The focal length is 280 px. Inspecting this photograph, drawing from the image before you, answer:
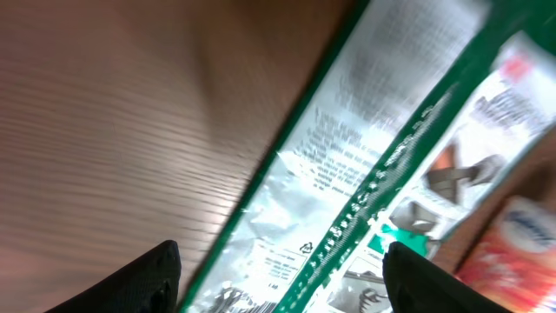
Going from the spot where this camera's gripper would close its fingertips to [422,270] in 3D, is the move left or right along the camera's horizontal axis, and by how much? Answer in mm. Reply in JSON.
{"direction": "right", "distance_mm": 37}

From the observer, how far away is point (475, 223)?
190 millimetres

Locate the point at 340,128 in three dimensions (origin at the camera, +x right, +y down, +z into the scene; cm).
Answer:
(3.1, -1.5, 14.3)

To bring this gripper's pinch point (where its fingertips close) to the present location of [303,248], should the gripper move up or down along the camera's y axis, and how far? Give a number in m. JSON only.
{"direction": "down", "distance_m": 0.021}

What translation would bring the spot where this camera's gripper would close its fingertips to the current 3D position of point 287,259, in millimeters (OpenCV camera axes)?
(6, 28, 76)

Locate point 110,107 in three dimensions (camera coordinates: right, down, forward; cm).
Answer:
(-8.5, -2.5, 14.0)

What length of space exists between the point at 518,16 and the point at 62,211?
261mm

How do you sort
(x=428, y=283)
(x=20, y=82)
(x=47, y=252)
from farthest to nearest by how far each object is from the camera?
(x=47, y=252)
(x=20, y=82)
(x=428, y=283)

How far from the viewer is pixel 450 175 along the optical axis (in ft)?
0.509

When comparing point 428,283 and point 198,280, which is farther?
point 198,280

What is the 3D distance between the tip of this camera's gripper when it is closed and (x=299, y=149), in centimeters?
6.5

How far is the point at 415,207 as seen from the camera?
0.160 m

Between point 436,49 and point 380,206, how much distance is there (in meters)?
0.089

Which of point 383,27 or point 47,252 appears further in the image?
point 47,252

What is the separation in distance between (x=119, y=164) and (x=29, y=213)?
0.060 meters

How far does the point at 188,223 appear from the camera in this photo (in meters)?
0.168

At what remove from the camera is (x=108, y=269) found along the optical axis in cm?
17.4

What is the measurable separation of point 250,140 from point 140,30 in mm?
73

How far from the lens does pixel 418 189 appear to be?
15.6cm

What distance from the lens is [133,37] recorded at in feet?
0.426

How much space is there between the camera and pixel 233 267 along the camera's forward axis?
0.567ft

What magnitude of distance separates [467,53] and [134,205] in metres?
0.199

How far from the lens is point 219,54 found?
136mm

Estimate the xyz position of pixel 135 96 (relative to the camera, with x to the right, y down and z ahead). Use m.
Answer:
(-0.072, -0.030, 0.139)

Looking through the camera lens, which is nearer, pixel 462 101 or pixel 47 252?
pixel 462 101

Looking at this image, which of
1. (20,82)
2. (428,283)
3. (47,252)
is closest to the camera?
(428,283)

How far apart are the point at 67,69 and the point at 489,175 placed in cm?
23.6
